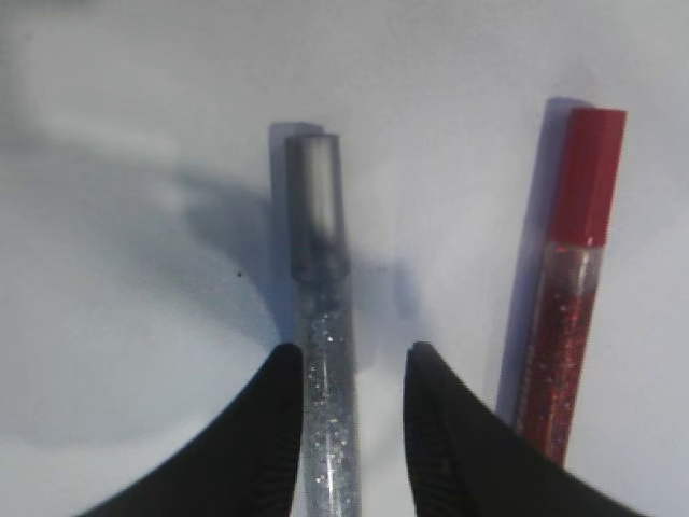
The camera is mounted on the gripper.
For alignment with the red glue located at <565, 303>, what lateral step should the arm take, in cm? 5.3 cm to the right
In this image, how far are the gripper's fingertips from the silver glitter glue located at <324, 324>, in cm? Roughly 1.5 cm
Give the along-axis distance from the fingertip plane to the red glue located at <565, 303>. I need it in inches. Roughly 0.7 in
